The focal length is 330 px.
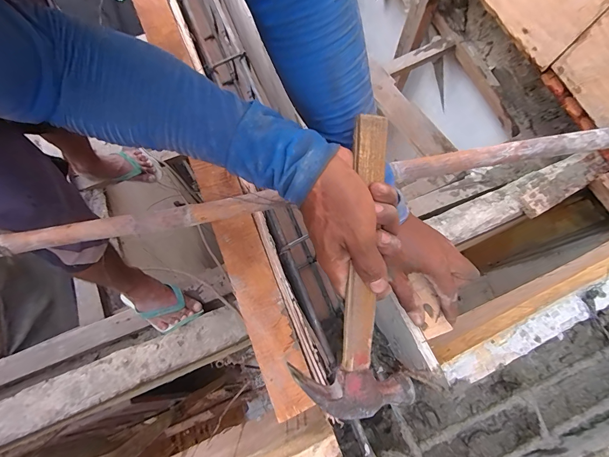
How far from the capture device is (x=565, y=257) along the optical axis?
44.84 inches

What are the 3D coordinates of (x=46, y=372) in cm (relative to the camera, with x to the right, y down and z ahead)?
(-72.8, 40.5, 92.5)

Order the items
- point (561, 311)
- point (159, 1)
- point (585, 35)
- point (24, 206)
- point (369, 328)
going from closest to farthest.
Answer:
point (369, 328) < point (561, 311) < point (24, 206) < point (159, 1) < point (585, 35)

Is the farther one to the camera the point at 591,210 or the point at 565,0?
the point at 591,210

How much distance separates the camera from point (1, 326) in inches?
40.54

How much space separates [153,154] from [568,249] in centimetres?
149.9

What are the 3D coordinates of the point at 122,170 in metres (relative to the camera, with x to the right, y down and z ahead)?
(-0.620, -0.199, 1.115)

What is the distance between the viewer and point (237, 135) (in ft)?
0.863

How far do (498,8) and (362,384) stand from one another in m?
1.164

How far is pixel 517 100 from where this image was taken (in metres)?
1.219

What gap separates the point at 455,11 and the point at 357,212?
57.17 inches

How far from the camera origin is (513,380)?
0.439 meters

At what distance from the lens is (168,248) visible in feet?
4.920

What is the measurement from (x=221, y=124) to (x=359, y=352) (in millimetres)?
233

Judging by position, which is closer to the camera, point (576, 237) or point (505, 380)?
point (505, 380)

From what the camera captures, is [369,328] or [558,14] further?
[558,14]

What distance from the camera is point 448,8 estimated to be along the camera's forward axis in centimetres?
131.3

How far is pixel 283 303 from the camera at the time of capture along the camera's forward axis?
41.2cm

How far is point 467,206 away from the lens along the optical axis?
0.921 m

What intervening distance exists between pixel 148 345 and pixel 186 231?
0.834 m

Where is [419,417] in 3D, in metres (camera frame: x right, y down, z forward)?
(0.165, 0.271, 0.471)

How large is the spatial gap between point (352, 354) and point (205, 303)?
71.1cm

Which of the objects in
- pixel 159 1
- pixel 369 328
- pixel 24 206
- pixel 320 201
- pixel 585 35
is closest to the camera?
pixel 320 201
